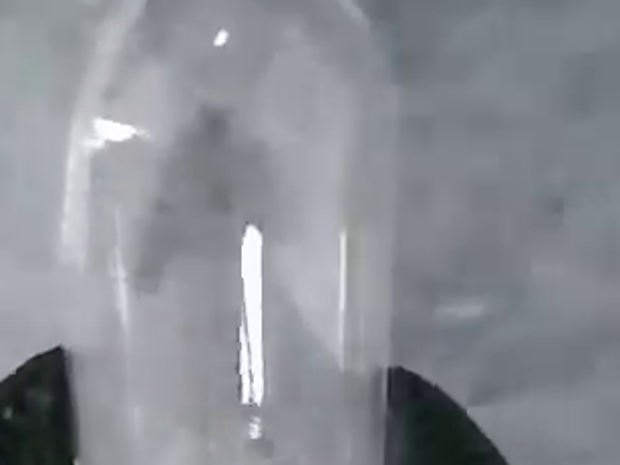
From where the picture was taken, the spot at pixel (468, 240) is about 5.4in away.
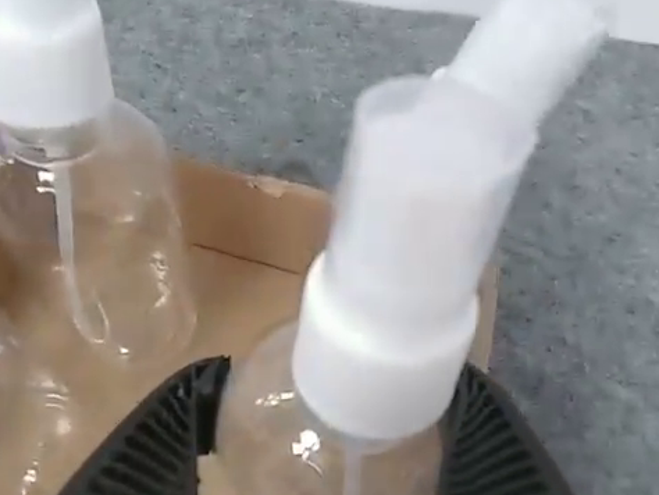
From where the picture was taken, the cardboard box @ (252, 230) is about 11.6in away.
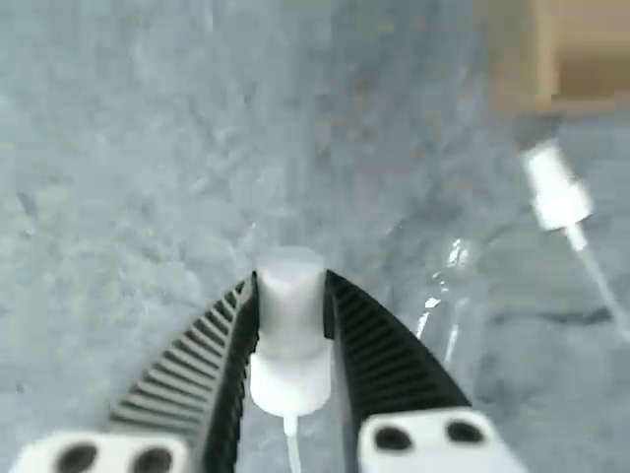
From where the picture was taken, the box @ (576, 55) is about 8.7in away.
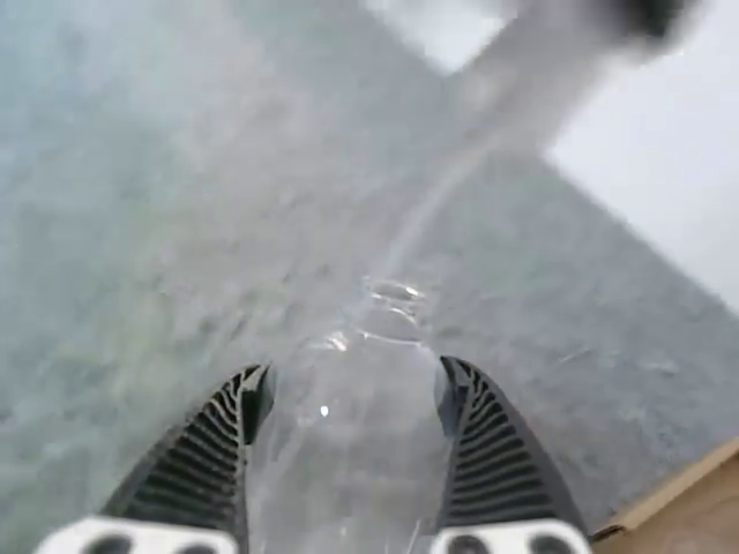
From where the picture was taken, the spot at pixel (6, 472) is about 7.9in away.
